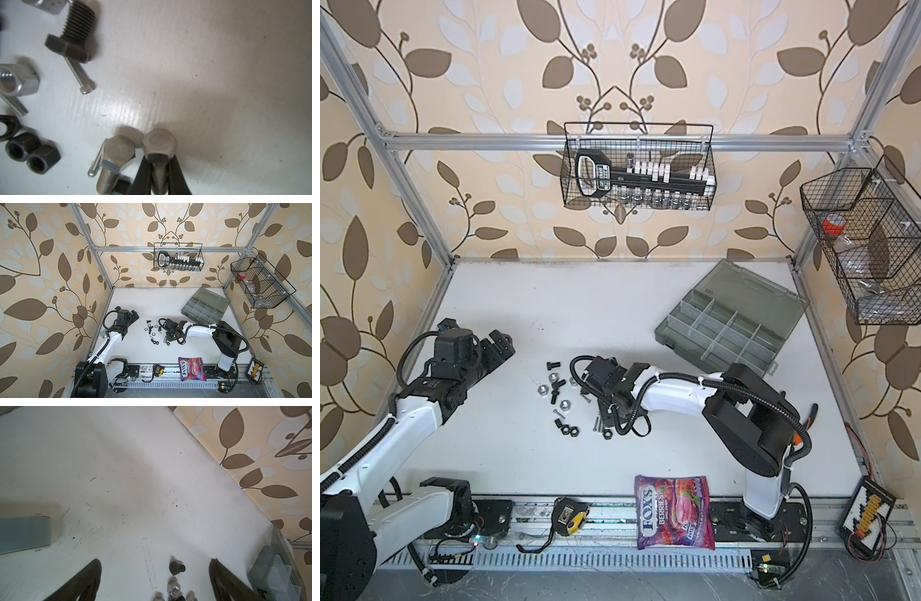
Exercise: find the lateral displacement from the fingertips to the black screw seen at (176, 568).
4.3 cm right

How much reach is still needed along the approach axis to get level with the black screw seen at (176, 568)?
8.0 cm

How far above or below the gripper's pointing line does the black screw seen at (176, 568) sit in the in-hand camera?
12.1 cm down

